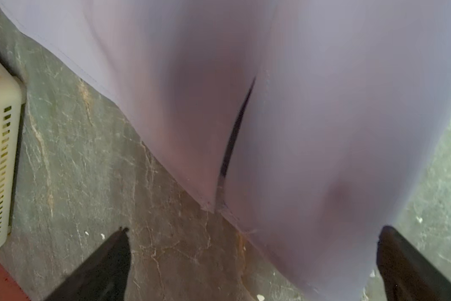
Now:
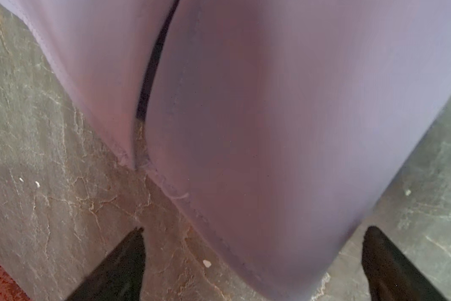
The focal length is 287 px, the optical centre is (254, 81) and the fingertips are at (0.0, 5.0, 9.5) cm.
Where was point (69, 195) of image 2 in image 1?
[133, 244]
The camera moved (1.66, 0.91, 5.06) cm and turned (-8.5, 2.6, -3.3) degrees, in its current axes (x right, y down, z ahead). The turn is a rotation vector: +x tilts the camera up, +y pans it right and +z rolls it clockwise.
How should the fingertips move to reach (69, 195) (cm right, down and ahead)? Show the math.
In image 1: (133, 244)
Lens distortion: small
Corrected for the turn = (133, 244) rotated by (8.5, -2.6, 3.3) degrees = (119, 187)
Disparity in x = 119 - 69 = 50 px
Pixels from centre = 119 - 254 = -135 px
Depth = (focal length * move right - pixels from centre * move ahead) / disparity = (287 * 1.66 - (-135) * 5.06) / 50 = (476.42 - (-683.1)) / 50 = 1159.52 / 50 = 23.2 cm
Right of the camera: about -15.0 cm
Down from the camera: about 8.6 cm
From the fingertips = (right, down, depth) - fingertips = (-15.0, 8.6, 23.2) - (0.0, 5.0, 9.5) = (-15.0, 3.6, 13.7) cm
Between the fingers? no
